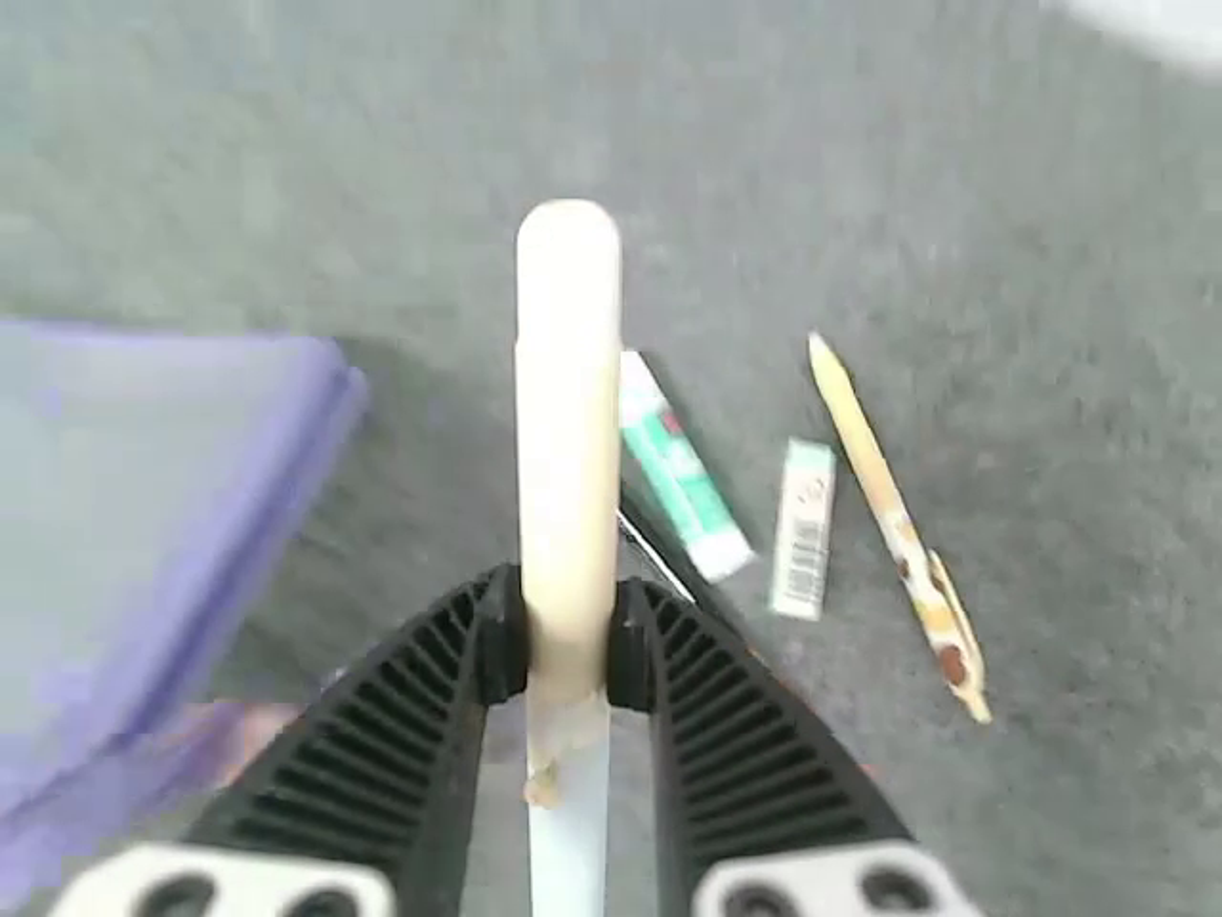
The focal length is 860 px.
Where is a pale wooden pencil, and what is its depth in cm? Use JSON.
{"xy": [888, 526], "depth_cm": 30.6}
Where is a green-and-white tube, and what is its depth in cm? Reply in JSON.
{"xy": [678, 480], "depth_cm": 29.3}
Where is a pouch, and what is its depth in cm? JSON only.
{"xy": [134, 497], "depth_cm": 29.9}
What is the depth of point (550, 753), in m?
0.133
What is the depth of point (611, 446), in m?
0.115
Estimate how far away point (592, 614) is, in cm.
12.4
